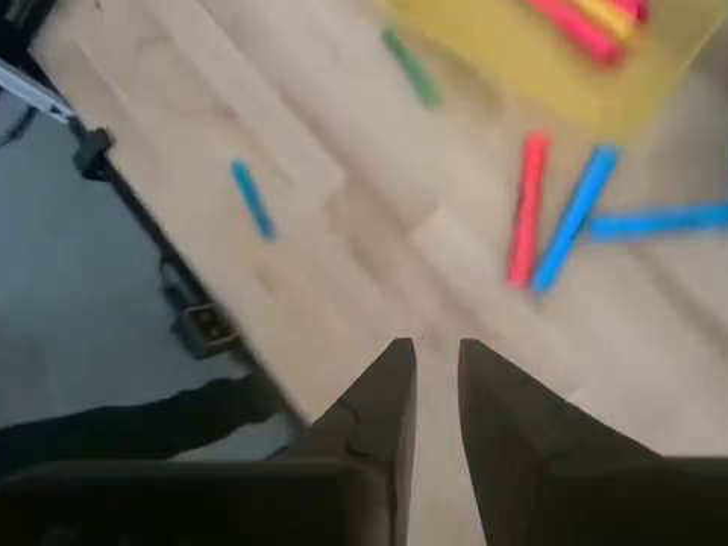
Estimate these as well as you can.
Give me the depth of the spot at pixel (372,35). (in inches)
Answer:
The spot at pixel (372,35) sits about 17.5 inches away.
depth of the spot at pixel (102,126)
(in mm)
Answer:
Close to 576 millimeters.
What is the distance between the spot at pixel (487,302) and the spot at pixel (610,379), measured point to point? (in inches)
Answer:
Around 4.6 inches, point to point.
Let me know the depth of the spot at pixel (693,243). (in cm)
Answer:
Maybe 35.4 centimeters.
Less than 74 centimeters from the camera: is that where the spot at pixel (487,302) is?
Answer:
Yes
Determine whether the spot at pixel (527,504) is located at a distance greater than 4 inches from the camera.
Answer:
No
